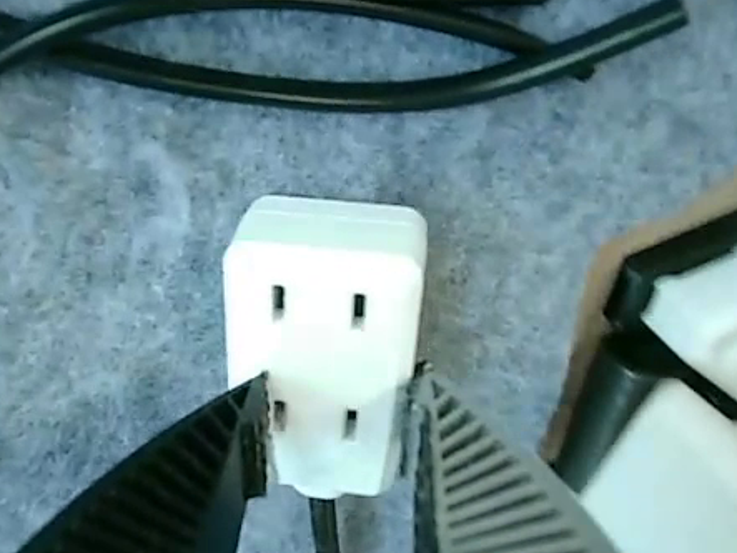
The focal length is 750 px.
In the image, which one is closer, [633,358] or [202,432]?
[202,432]

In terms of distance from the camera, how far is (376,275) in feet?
0.427

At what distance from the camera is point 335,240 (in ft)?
0.430

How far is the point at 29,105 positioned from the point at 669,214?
124mm

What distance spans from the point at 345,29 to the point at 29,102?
0.057 m

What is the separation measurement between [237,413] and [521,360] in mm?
71

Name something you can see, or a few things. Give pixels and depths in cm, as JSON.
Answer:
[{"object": "white outlet socket", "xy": [325, 290], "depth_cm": 13.1}]

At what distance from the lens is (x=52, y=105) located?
13.0 centimetres

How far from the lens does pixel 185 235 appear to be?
0.144 meters

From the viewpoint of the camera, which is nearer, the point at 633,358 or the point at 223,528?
the point at 223,528

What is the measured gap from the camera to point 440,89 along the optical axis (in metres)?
0.134

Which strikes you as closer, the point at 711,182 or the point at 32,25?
the point at 32,25

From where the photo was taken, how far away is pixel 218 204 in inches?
5.61

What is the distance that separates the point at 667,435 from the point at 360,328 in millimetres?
64

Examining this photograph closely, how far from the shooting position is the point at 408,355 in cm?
13.5

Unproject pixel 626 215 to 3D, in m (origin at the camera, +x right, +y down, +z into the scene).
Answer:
(0.051, -0.012, 0.156)

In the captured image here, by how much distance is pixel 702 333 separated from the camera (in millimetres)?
143

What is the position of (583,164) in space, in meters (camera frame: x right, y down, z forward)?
(0.041, -0.021, 0.150)
